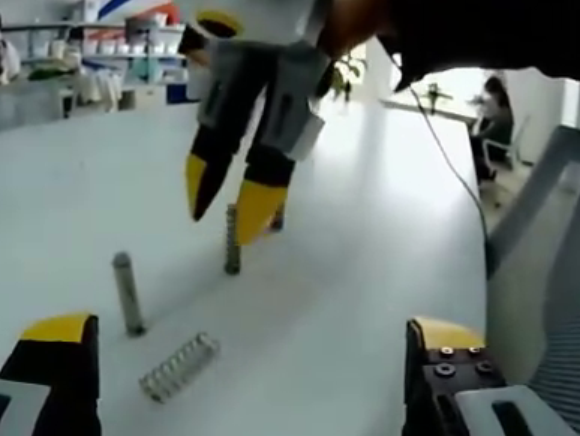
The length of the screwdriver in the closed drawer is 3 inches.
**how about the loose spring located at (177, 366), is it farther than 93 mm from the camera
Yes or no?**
yes

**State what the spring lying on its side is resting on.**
The spring is resting on the white table.

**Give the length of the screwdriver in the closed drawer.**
3 inches

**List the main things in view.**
Yellow-tipped grippers, metal springs, white table, shelves, seated person

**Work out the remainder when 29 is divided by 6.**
5

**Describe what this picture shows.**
A gripper with yellow-tipped fingers hovers over a white table holding a few metal springs and a slim upright metal piece, with cluttered shelves and a seated person in the background.

